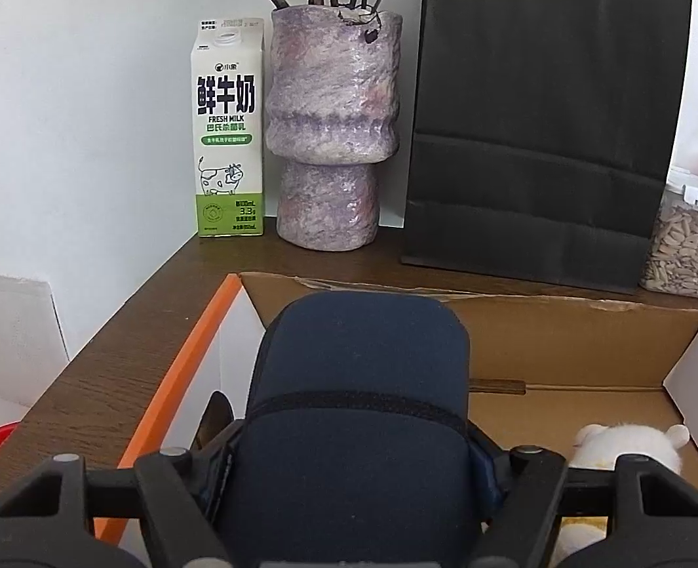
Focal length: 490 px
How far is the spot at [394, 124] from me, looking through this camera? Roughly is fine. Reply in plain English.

From the lens, the spot at [394, 124] is about 464 millimetres away.

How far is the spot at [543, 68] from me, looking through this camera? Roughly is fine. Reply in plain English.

From the lens, the spot at [543, 68] is about 393 millimetres away.

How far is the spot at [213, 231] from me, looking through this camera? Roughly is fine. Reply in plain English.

From the lens, the spot at [213, 231] is about 522 millimetres away.

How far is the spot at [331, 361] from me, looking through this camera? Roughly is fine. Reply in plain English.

From the lens, the spot at [331, 361] is about 136 millimetres away.

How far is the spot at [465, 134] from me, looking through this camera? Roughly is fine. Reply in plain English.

From the lens, the spot at [465, 134] is about 429 millimetres away.

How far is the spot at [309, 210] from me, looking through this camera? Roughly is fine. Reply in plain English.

From the lens, the spot at [309, 210] is about 489 millimetres away.

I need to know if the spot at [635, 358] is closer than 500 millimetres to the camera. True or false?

True.

